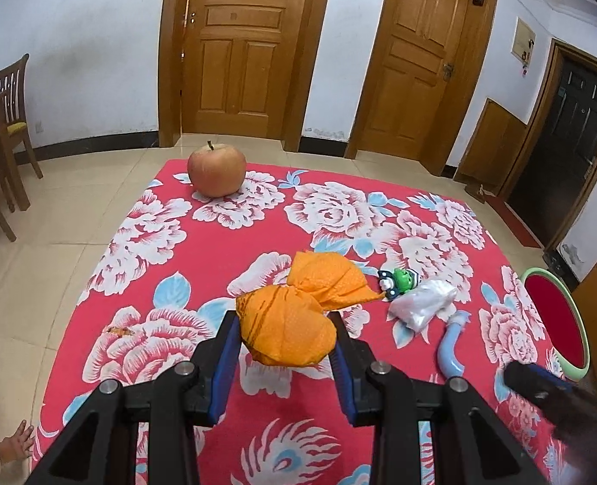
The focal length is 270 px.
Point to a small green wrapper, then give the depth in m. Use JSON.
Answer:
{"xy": [399, 280], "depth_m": 0.235}

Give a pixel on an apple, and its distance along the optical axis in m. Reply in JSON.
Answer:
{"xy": [216, 170], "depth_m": 0.274}

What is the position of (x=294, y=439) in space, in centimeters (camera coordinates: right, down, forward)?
(-0.1, 12.4, 13.3)

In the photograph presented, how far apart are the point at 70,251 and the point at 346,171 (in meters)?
1.671

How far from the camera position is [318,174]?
1.312 feet

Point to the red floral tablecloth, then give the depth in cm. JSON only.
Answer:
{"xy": [161, 241], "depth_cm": 23.8}

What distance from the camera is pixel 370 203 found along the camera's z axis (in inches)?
14.27

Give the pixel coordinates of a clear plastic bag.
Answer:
[421,306]

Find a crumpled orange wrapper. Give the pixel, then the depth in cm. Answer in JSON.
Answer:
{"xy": [290, 323], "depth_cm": 9.6}

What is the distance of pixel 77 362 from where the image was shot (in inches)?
5.04

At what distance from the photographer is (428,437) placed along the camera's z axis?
0.448 feet

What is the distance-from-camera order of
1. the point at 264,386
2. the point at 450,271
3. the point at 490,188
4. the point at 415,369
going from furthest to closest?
1. the point at 490,188
2. the point at 450,271
3. the point at 415,369
4. the point at 264,386

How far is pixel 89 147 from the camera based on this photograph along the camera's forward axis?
1419mm

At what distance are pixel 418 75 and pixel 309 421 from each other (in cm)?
235.0

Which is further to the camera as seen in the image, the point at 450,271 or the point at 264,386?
the point at 450,271

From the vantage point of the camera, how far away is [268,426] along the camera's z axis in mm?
137

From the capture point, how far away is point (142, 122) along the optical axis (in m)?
1.446

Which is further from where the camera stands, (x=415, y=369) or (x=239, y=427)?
(x=415, y=369)

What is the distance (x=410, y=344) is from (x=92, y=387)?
0.830 feet

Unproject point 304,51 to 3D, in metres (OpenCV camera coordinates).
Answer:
(0.054, -1.190, 1.334)

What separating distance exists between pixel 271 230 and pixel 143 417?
0.765 ft

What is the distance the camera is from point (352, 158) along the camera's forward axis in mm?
1923
